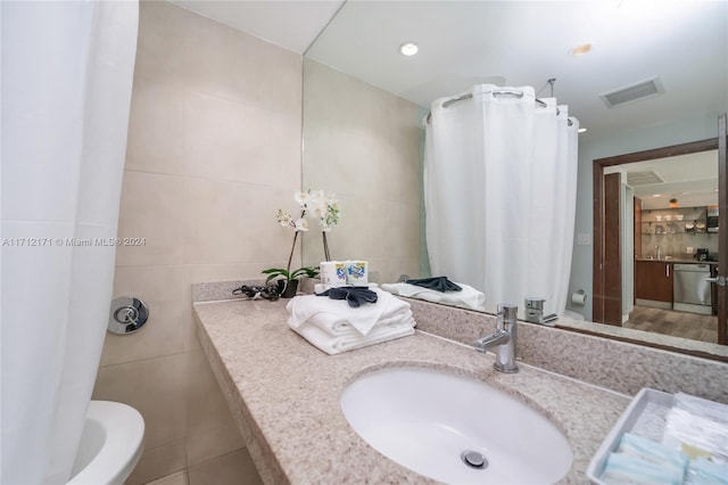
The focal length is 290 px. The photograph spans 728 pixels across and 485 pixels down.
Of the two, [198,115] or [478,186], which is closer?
[478,186]

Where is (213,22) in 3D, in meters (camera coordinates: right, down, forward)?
(-0.70, -1.02, 1.32)

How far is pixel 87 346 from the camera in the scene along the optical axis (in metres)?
0.66

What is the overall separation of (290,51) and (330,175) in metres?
0.73

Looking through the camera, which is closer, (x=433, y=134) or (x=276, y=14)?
(x=433, y=134)

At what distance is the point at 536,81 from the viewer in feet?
2.31

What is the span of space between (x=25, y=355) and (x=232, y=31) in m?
1.49

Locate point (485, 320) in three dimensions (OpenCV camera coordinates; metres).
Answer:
(0.31, 0.20, 0.73)

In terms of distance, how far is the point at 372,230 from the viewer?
1.29 metres

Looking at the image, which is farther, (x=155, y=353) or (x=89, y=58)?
(x=155, y=353)

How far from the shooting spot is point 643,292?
55 cm

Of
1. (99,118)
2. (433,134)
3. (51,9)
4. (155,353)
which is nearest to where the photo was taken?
(51,9)

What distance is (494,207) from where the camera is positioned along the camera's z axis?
816 mm

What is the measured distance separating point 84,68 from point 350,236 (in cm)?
100

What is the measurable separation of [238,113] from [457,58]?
1013 millimetres

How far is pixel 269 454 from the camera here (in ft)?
1.23

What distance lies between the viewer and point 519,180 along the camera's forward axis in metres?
0.76

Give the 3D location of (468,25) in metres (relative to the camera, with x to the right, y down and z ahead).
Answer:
(0.33, -0.68, 0.89)

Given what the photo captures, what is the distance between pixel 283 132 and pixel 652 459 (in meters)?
1.62

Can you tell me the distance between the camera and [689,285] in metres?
0.50

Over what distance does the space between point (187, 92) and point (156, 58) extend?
0.52ft

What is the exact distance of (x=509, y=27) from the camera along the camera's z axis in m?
0.79

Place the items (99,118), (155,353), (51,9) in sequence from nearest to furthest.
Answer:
1. (51,9)
2. (99,118)
3. (155,353)
